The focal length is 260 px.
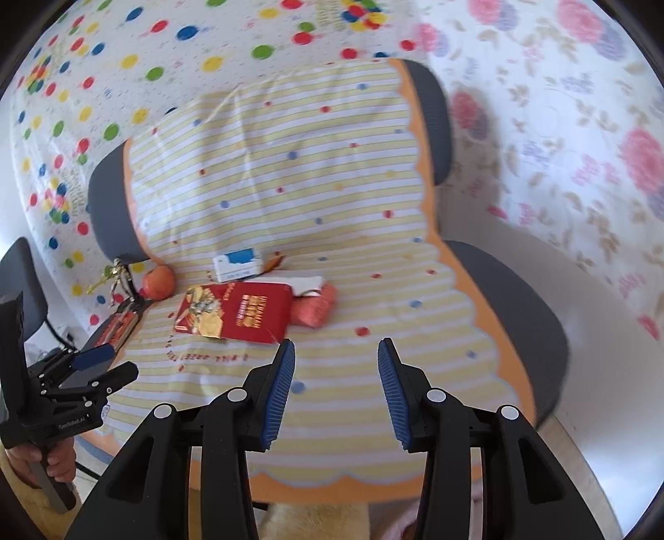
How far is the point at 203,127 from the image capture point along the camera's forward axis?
330 millimetres

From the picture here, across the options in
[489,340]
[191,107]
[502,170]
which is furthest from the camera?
[502,170]

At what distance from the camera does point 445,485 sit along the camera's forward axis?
0.136 feet

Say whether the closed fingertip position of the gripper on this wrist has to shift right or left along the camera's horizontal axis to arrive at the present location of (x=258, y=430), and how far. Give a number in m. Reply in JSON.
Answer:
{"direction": "left", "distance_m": 0.023}

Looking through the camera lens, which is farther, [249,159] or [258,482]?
[249,159]

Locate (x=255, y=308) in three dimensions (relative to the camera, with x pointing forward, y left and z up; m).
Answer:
(0.305, 0.097, -0.031)

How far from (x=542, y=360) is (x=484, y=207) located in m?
0.543

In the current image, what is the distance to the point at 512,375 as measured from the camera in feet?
0.634

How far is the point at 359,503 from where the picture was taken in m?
0.159

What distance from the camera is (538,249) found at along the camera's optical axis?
46.4 centimetres

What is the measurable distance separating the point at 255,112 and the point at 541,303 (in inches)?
20.07

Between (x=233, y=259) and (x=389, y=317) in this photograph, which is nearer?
(x=389, y=317)

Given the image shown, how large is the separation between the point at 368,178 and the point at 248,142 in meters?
0.209

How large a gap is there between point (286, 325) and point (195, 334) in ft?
0.453

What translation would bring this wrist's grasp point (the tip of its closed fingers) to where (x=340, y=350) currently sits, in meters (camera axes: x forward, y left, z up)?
(0.143, -0.005, -0.036)

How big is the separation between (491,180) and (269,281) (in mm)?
597

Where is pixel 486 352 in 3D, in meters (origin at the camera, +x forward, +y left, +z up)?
(0.224, -0.156, -0.071)

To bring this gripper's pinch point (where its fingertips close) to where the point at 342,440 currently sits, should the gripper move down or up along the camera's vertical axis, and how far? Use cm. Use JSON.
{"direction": "down", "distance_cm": 9.8}

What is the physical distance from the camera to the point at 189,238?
420 mm

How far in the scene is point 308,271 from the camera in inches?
16.48

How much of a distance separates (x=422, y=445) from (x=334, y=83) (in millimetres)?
475

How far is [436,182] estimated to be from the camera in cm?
40.4

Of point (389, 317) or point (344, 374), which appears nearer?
point (344, 374)

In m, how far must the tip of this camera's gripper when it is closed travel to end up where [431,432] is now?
0.072

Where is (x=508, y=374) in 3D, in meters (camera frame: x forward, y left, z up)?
(0.195, -0.168, -0.089)

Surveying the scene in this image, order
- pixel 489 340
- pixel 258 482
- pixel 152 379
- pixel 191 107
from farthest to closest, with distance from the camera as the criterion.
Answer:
pixel 191 107 → pixel 152 379 → pixel 489 340 → pixel 258 482

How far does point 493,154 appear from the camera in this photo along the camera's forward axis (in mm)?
493
